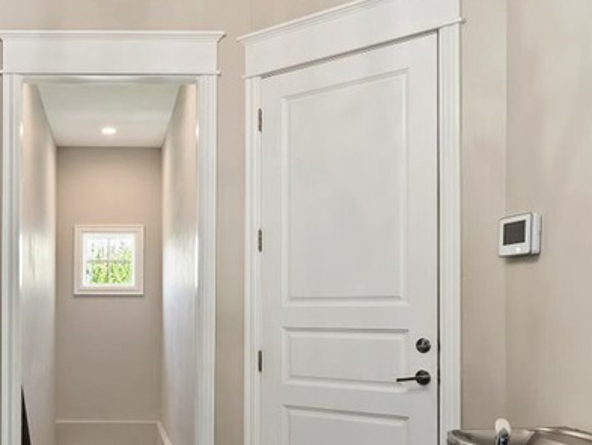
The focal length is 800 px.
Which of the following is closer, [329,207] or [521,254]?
[521,254]

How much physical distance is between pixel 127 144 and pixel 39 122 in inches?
81.7

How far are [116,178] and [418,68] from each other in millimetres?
4949

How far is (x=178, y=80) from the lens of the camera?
3.85 m

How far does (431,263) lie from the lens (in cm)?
337

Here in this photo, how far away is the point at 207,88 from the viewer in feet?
12.7

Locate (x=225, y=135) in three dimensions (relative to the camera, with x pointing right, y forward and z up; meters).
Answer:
(-0.35, 3.85, 0.41)

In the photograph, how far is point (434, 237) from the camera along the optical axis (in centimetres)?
338

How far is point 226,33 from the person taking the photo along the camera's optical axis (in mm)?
3900

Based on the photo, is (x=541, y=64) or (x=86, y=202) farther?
(x=86, y=202)

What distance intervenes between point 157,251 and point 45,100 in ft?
7.77

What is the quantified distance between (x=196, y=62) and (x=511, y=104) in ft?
4.64

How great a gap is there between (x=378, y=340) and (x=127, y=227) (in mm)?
4848

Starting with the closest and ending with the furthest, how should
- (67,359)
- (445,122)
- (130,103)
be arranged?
1. (445,122)
2. (130,103)
3. (67,359)

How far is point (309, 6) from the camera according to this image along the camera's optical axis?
3781 mm

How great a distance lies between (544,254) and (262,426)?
4.75ft

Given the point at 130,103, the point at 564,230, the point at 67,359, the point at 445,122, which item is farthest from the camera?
the point at 67,359

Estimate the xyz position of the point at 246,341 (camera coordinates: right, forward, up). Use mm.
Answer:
(-235, 3728, -555)

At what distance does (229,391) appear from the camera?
147 inches

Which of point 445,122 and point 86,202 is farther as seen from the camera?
point 86,202

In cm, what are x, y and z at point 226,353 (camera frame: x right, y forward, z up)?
(-33, 373, -62)

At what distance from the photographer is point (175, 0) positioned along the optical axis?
388cm

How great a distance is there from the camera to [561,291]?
2.86 metres
